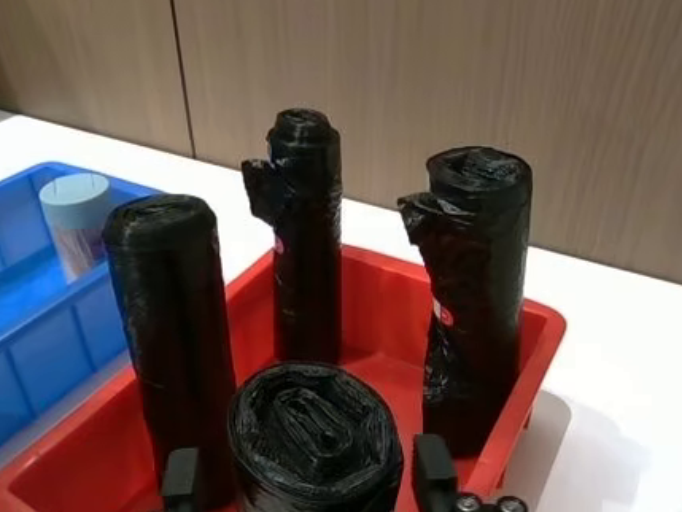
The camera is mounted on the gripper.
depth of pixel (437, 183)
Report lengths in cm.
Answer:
Somewhere near 27.4 cm.
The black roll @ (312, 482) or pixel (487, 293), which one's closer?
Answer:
The black roll @ (312, 482), it seems.
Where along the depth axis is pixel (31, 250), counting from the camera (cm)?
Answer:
Around 50.3 cm.
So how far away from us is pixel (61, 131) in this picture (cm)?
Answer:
About 75.2 cm from the camera.
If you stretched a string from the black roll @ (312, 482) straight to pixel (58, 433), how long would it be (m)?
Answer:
0.176 m
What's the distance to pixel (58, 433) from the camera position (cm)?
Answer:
It's roughly 26.6 cm from the lens.
